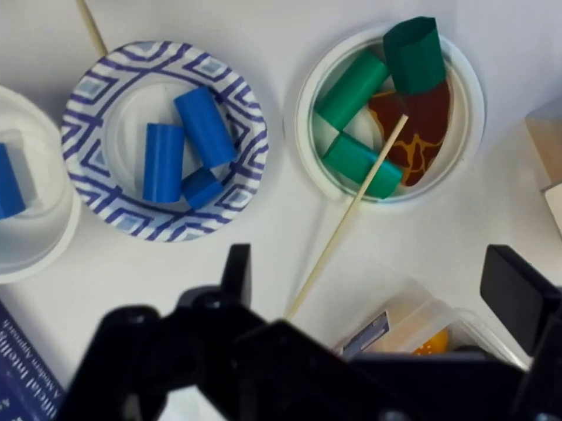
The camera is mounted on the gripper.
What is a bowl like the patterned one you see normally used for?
Holding food
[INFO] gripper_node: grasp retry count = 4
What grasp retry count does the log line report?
4 retries
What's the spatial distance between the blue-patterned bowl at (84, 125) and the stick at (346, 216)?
About 214 mm apart.
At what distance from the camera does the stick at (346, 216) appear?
Its depth is about 360 mm.
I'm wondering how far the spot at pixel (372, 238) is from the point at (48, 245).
About 278 mm.
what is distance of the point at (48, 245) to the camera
Its depth is about 358 mm.
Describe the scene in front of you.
Several bowls sit on a white surface, including a blue-and-white patterned one with blue blocks and a white one with green blocks and a brown piece. A thin wooden stick leans on the white bowl, and a clear plastic container lies near the bottom. My dark gripper shows along the lower edge of the view.
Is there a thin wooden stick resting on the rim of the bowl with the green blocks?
Yes, a thin wooden stick rests across that bowl's rim.
